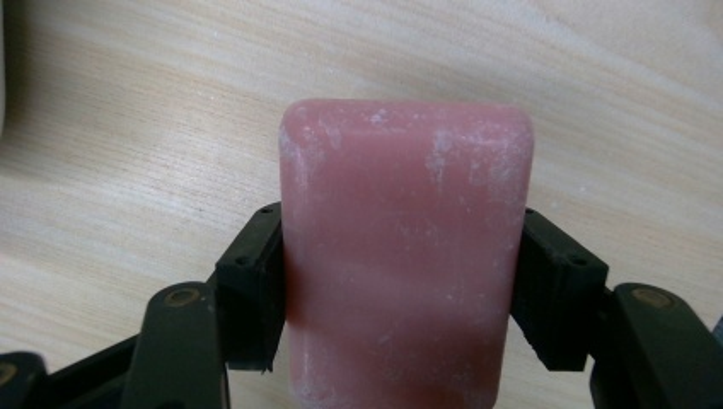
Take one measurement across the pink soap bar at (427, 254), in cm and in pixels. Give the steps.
Actual span ≈ 4.9 cm
Edges: (285, 254), (515, 254)
Span in the image = 515 − 285 = 230 px
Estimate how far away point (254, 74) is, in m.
0.126
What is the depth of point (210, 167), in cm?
13.6
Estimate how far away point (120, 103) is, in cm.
13.2
